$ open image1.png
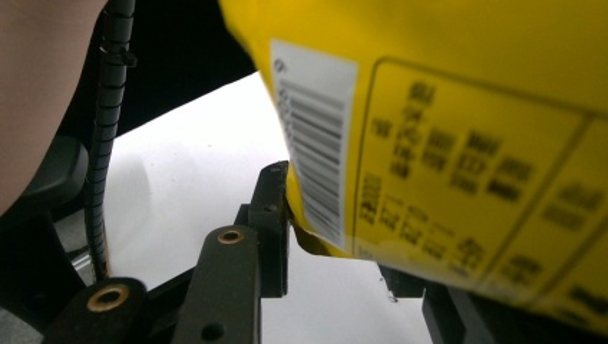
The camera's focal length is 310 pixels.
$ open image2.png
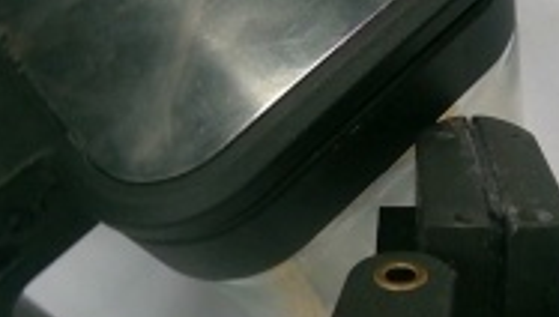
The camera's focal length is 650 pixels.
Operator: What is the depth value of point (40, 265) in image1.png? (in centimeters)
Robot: 24.2 centimetres
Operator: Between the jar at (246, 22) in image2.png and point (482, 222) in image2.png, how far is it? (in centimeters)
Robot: 5.5 centimetres
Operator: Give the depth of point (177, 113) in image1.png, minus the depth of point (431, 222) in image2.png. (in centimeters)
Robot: 31.4 centimetres
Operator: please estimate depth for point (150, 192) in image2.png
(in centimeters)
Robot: 10.2 centimetres
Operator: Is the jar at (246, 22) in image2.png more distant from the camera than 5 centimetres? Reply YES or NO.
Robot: YES
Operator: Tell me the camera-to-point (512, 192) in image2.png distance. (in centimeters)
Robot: 7.9 centimetres
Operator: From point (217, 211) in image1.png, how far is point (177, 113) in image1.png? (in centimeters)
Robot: 18.4 centimetres
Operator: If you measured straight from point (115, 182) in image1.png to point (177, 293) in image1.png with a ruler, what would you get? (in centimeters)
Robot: 31.0 centimetres
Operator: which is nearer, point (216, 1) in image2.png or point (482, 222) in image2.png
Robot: point (482, 222) in image2.png
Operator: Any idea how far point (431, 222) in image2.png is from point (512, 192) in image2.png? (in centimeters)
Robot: 1.2 centimetres
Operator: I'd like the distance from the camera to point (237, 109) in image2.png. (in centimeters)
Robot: 10.3 centimetres
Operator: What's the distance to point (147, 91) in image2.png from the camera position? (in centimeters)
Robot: 11.2 centimetres
